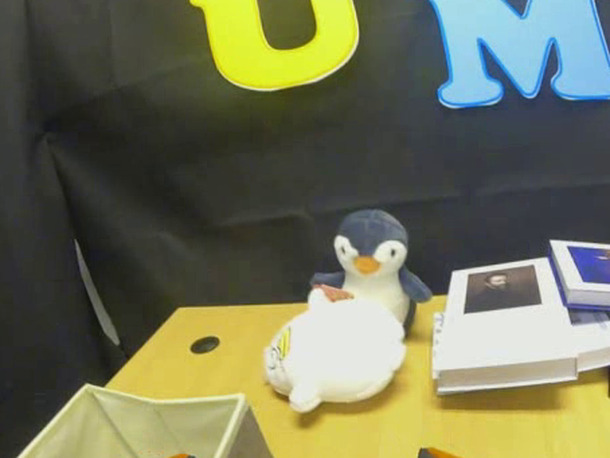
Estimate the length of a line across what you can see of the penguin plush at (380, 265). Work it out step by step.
Physical span ≈ 16.5 cm
Edge pixels: (333, 240), (431, 292)
Span in the image = √((431 − 333)² + (292 − 240)²) = 111 px
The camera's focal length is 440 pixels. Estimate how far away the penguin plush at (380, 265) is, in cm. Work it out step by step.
Depth = focal length × physical span ÷ span in the image = 440 × 16.5 ÷ 111 = 65.4 cm
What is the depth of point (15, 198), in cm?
85.1
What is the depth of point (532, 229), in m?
0.728
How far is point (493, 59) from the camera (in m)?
0.596
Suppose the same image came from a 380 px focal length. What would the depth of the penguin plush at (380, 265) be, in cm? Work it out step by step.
Depth = focal length × physical span ÷ span in the image = 380 × 16.5 ÷ 111 = 56.5 cm
